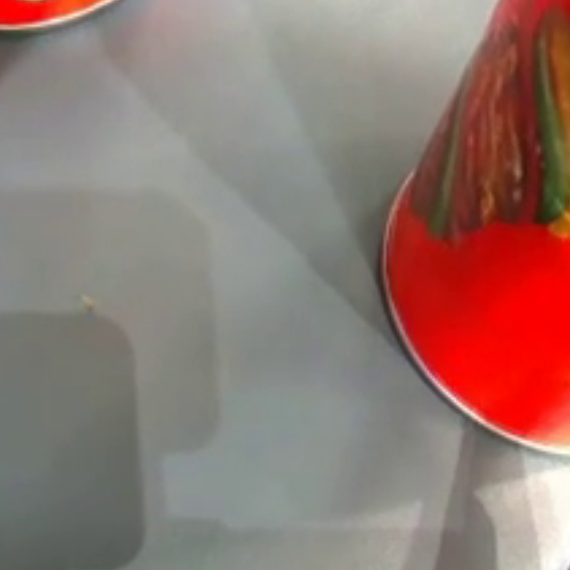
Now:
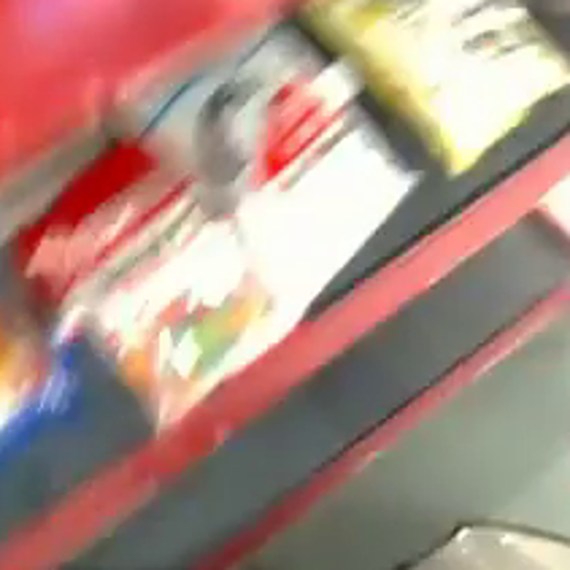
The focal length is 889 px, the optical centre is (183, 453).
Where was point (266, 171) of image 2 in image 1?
hidden
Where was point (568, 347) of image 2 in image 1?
hidden
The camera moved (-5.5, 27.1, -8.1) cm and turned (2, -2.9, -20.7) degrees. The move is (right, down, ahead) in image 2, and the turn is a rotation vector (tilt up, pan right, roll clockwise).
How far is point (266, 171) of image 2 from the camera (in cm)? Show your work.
In image 1: hidden, so can't triangulate
Depth by eye: about 60.5 cm
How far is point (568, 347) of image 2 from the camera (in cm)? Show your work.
In image 1: hidden, so can't triangulate
Depth by eye: about 118.9 cm
